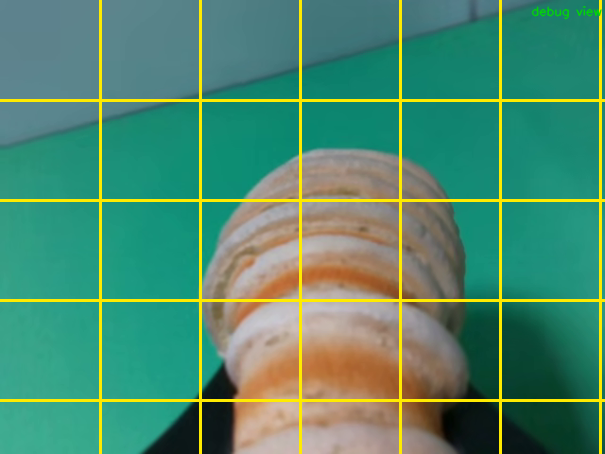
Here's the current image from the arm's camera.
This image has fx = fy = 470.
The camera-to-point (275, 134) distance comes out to 303 millimetres.
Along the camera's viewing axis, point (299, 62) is 345 millimetres out.
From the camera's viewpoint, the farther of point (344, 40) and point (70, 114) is point (70, 114).
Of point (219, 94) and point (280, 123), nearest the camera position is point (280, 123).
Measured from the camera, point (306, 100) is 318 millimetres away.
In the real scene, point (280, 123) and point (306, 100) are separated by 26 millimetres, point to point.
